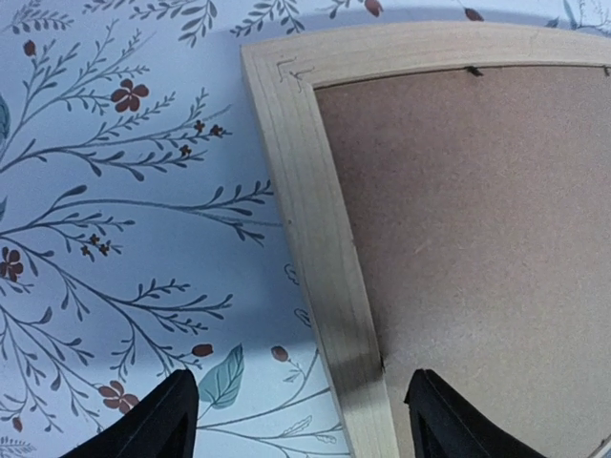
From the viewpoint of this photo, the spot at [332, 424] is 0.13 m away.
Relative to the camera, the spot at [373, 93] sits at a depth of 0.10 m.
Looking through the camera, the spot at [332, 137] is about 0.10 m away.
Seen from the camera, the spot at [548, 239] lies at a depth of 0.12 m.
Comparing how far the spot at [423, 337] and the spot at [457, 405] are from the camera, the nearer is the spot at [457, 405].
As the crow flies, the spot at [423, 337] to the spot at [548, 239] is 0.07 m.
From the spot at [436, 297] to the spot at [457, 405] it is 0.05 m.
